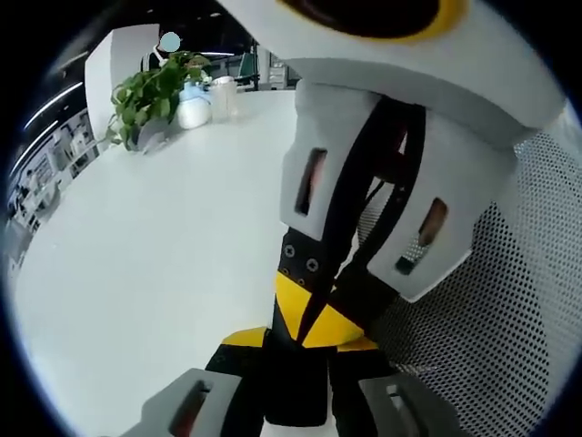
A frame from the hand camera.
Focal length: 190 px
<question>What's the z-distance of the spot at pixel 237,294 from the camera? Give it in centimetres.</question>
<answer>It's 13.6 cm away.</answer>
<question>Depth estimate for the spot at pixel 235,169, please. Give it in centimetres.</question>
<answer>25.6 cm.</answer>
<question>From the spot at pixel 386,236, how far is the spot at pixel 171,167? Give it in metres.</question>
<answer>Roughly 0.359 m.</answer>
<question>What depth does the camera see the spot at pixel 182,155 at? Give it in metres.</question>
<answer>0.314 m from the camera.</answer>
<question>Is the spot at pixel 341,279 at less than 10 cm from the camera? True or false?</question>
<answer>true</answer>
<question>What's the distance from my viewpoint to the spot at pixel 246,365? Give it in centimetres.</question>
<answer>The depth is 6.6 cm.</answer>
